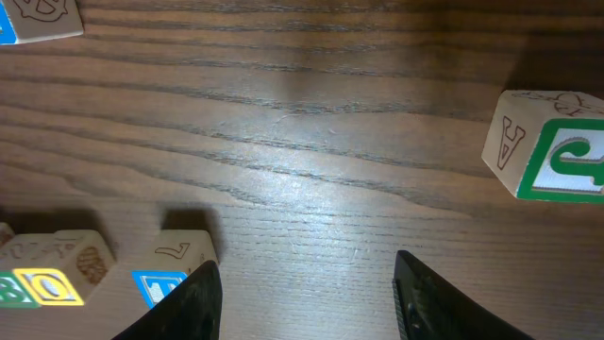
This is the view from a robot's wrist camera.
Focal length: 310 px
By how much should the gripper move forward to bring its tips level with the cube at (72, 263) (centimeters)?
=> Around 5.5 centimeters to go.
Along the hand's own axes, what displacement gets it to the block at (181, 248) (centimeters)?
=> Move the gripper 6.2 centimeters to the left, 3.4 centimeters down and 5.6 centimeters forward.
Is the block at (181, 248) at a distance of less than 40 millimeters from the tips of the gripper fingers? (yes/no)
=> No
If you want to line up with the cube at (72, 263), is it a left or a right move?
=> Hmm, left.
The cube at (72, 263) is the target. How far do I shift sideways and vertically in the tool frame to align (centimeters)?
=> The alignment correction needed for the cube at (72, 263) in the gripper frame is 12.3 centimeters to the left and 4.3 centimeters down.
